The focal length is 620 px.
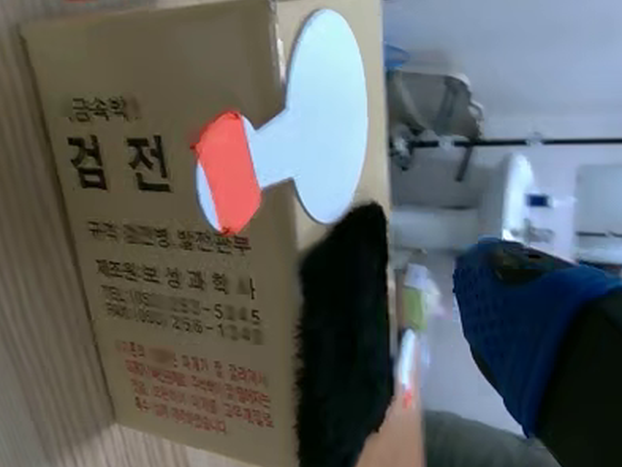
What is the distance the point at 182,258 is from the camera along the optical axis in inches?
8.61

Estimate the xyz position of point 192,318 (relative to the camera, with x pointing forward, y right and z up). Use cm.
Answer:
(22.8, -4.4, -3.2)

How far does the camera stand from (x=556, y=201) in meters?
2.272

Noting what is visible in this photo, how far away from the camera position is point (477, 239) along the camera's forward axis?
2231mm

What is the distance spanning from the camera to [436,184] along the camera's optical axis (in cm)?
239.6

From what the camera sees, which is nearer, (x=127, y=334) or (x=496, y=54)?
(x=127, y=334)

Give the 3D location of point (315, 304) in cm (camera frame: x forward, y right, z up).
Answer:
(20.8, 0.1, -2.4)

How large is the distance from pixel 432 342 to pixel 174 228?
219.3 centimetres

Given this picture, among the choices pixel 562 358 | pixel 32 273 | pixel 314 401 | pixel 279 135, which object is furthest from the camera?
pixel 32 273

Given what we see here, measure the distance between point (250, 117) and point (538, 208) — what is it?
2270mm

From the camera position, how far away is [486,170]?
7.560 ft

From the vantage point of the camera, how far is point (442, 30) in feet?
6.008

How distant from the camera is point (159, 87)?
19.6cm

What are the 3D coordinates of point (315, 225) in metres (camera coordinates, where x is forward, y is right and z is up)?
(0.211, 0.001, 0.003)

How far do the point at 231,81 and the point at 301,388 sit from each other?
0.104 meters

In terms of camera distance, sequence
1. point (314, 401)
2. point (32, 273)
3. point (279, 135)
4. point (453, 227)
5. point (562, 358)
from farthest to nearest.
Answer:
point (453, 227), point (32, 273), point (314, 401), point (279, 135), point (562, 358)

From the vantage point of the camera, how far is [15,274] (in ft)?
0.749

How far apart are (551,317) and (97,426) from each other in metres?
0.239

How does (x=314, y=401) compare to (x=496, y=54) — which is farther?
(x=496, y=54)

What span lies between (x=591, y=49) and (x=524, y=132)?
49.8 centimetres

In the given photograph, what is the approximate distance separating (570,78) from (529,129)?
319mm

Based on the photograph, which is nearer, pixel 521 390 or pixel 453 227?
pixel 521 390

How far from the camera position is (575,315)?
8.9 cm
